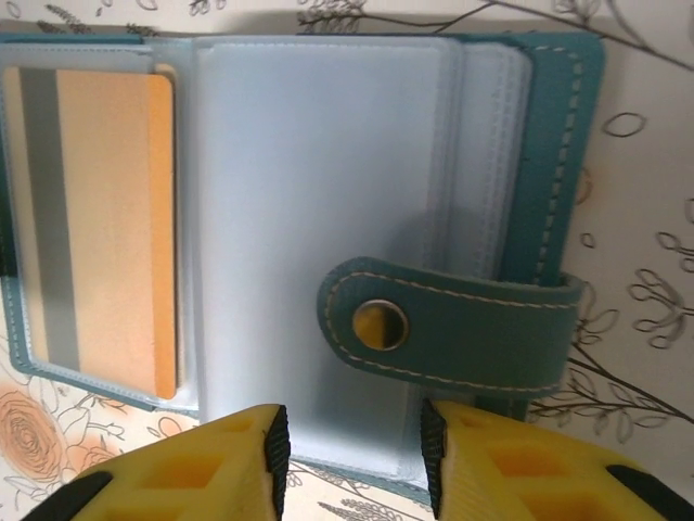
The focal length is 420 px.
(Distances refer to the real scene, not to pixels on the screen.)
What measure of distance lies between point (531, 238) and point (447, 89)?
0.030m

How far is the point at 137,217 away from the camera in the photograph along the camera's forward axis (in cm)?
10.6

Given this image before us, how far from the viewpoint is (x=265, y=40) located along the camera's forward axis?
81 mm

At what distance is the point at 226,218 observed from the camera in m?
0.092

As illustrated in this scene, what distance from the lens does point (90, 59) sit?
0.102 m

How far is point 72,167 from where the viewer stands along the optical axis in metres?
0.110

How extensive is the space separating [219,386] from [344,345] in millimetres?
46

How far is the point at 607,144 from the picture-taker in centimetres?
7.8

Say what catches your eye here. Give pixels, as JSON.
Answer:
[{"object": "clear sleeves", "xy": [315, 195]}]

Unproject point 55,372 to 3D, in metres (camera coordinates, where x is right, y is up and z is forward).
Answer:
(-0.094, -0.036, 0.133)

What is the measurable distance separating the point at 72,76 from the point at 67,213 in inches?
1.38

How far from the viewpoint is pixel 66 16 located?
0.113 metres

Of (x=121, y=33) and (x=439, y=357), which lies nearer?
(x=439, y=357)

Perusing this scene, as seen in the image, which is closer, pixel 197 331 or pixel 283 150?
pixel 283 150

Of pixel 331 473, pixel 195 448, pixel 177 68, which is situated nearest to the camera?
pixel 195 448

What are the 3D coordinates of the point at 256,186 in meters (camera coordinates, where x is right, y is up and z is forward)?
(-0.019, 0.015, 0.087)

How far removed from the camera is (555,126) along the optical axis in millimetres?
71

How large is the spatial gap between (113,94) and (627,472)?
0.126 metres
